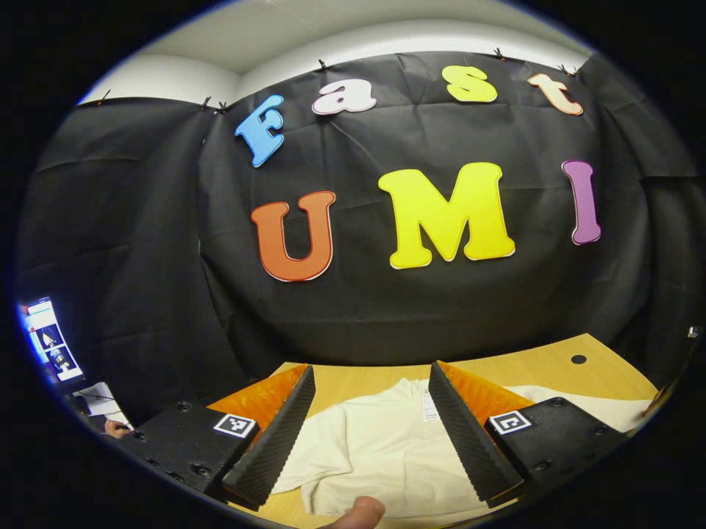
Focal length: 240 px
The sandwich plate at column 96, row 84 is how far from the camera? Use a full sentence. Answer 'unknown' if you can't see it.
unknown
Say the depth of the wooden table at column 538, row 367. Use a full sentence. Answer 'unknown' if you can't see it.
The camera is separated from the wooden table at column 538, row 367 by 16.6 in.
